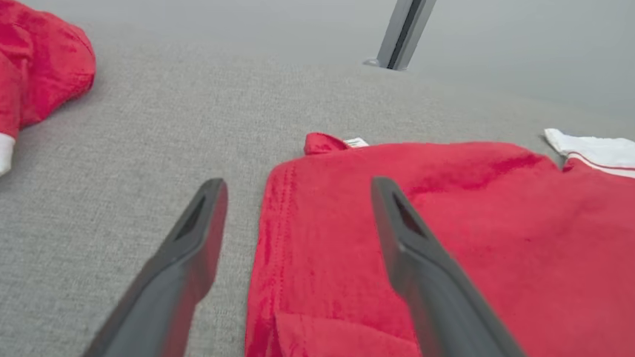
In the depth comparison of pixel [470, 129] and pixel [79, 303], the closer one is pixel [79, 303].
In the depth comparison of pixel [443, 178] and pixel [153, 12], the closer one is pixel [443, 178].
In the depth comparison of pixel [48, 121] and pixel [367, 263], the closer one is pixel [367, 263].
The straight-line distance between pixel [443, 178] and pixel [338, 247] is 3.7 in.
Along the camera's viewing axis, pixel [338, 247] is 7.8 in out.
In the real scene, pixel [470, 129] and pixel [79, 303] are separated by 13.0 in, point to point.
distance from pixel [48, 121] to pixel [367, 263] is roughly 9.0 in
